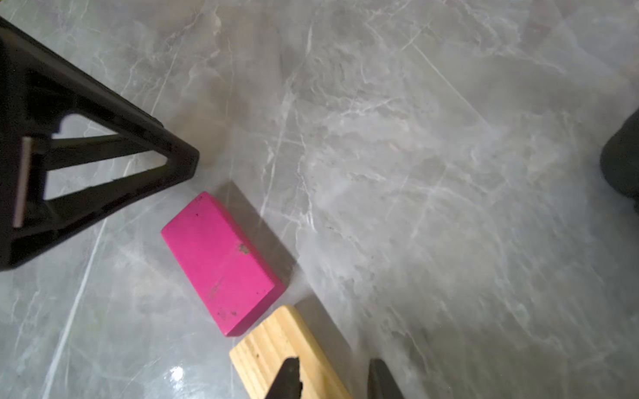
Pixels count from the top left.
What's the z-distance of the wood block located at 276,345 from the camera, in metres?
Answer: 0.115 metres.
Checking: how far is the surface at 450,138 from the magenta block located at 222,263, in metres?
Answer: 0.123 metres.
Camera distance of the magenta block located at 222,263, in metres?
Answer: 0.131 metres.
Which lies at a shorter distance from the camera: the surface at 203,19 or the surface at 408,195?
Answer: The surface at 408,195.
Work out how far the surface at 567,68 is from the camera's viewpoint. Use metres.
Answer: 0.144 metres.
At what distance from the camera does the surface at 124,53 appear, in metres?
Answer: 0.223 metres.
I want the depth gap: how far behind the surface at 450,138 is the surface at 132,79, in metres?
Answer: 0.067 metres.
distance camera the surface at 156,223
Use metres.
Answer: 0.164 metres.
